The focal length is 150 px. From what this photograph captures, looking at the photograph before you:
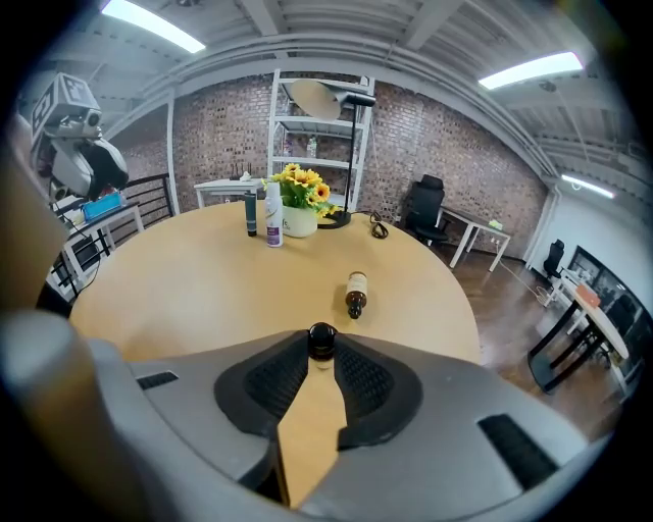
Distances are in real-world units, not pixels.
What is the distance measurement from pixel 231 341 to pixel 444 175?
3.08 meters

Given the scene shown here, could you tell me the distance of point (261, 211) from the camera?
23.41 inches

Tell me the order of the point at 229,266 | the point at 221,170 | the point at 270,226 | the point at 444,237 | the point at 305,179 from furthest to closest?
the point at 221,170 > the point at 444,237 > the point at 305,179 > the point at 270,226 > the point at 229,266

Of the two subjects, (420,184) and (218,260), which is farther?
(420,184)

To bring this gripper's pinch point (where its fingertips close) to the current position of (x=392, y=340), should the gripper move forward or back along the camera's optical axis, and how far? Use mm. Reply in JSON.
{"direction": "forward", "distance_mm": 66}

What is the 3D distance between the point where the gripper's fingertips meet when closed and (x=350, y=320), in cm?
10.6

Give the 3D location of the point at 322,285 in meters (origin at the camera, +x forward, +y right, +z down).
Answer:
(0.253, 0.000, 0.052)

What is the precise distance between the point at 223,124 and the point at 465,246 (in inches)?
193.78

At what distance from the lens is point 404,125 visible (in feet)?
5.48

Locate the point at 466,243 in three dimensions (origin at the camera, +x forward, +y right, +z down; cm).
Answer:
(250.1, 297.1, -24.1)

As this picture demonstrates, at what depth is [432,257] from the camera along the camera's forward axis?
0.39m

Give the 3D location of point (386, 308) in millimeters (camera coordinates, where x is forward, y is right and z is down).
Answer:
(219, 97, 82)

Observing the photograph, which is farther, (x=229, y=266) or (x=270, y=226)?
(x=270, y=226)

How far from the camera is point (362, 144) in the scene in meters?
1.36

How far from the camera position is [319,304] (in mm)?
218

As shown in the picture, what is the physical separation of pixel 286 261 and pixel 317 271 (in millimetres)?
69

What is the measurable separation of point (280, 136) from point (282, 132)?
7.2 centimetres

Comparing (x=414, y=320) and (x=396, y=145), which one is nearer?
(x=414, y=320)

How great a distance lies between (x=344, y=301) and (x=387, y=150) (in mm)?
2446

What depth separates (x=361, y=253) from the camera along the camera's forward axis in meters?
0.37

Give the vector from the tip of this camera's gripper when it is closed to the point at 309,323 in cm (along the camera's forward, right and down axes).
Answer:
(8.0, -1.0, 3.5)

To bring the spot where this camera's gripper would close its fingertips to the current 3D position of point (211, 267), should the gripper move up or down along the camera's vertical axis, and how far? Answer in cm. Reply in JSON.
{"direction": "up", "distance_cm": 2.8}

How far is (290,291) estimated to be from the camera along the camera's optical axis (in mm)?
235

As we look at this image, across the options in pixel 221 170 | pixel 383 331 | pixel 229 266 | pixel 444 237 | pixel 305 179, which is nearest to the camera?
pixel 383 331

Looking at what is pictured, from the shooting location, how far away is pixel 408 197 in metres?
2.19

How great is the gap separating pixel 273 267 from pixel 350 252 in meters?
0.18

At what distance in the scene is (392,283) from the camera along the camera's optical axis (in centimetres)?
27.3
